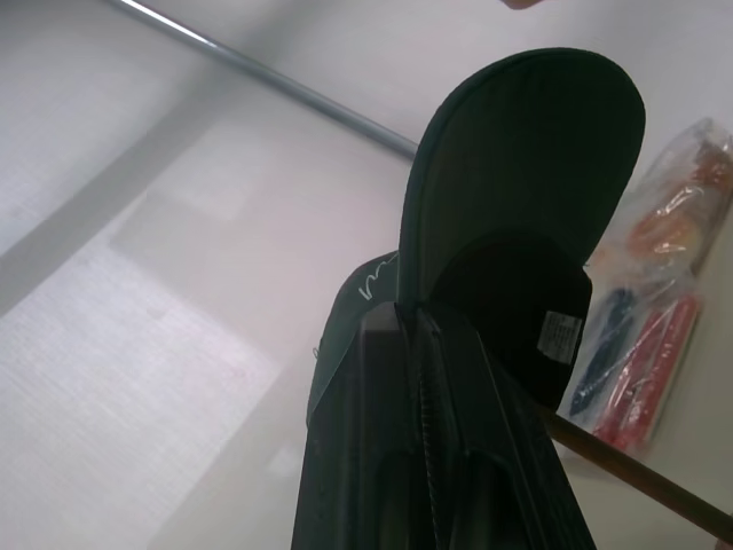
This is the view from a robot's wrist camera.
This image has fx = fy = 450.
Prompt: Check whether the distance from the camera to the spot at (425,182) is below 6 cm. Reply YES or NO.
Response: NO

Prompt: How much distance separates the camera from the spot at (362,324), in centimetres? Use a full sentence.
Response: The estimated depth of the spot at (362,324) from the camera is 8.0 cm.

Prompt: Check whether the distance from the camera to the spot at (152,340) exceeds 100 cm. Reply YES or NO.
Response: NO

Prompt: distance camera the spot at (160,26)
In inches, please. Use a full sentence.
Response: Relative to the camera, the spot at (160,26) sits at a depth of 35.4 in.

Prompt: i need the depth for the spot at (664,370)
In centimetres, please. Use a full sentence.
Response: The spot at (664,370) is at a depth of 47.0 cm.

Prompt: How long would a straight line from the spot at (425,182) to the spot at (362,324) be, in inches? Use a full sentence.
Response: As the crow flies, the spot at (425,182) to the spot at (362,324) is 1.2 in.

